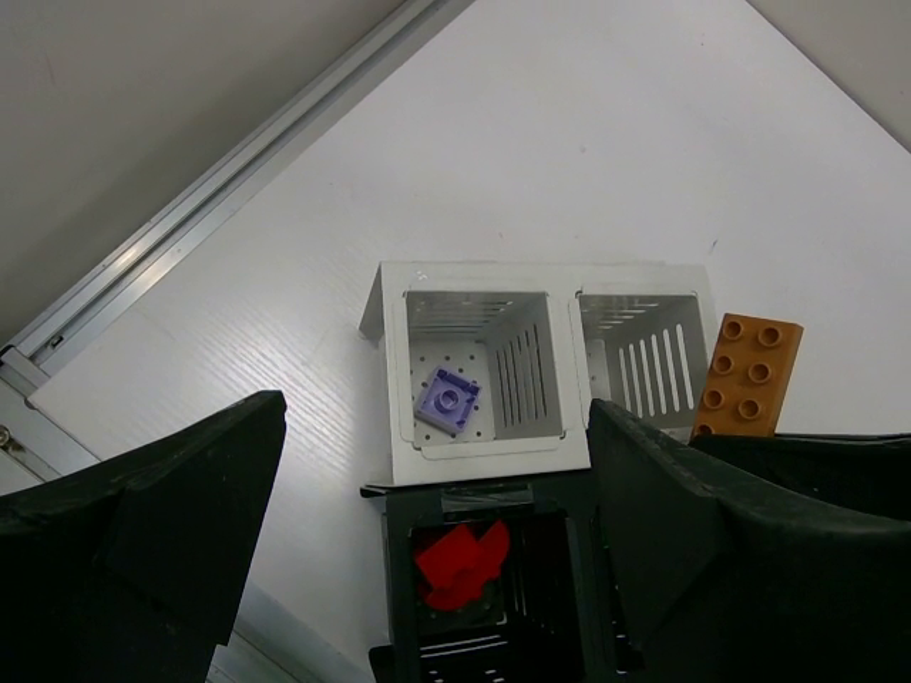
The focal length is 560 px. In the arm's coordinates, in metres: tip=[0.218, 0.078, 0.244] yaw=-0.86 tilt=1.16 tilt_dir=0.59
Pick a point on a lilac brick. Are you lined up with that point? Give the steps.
Lilac brick: pixel (447, 400)
Spot straight below the gripper: (352, 459)
Offset right in the image ≈ 0.057 m
Offset up in the image ≈ 0.037 m
Image right, in the arm's axes = (cos(yaw), sin(yaw)) = (cos(-0.86), sin(-0.86)) = (0.652, -0.758)
Image up, in the arm's axes = (-sin(yaw), cos(yaw)) = (0.758, 0.652)
Move = offset right × image right + offset up × image up = 0.057 × (0.652, -0.758) + 0.037 × (0.758, 0.652) = (0.065, -0.019) m
Target = tip + move = (0.218, 0.078) + (0.065, -0.019) = (0.283, 0.059) m
Distance to move = √(0.065² + (-0.019)²) = 0.068 m
Lined up (within 0.02 m)? 0.068 ≥ 0.02, so no
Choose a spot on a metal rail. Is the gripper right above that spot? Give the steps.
Metal rail: pixel (214, 201)
Spot straight below the gripper: (352, 459)
Offset right in the image ≈ -0.109 m
Offset up in the image ≈ 0.182 m
Image right, in the arm's axes = (cos(yaw), sin(yaw)) = (cos(-0.86), sin(-0.86)) = (0.652, -0.758)
Image up, in the arm's axes = (-sin(yaw), cos(yaw)) = (0.758, 0.652)
Move = offset right × image right + offset up × image up = -0.109 × (0.652, -0.758) + 0.182 × (0.758, 0.652) = (0.067, 0.201) m
Target = tip + move = (0.218, 0.078) + (0.067, 0.201) = (0.285, 0.279) m
Distance to move = √(0.067² + 0.201²) = 0.212 m
Lined up (within 0.02 m)? 0.212 ≥ 0.02, so no
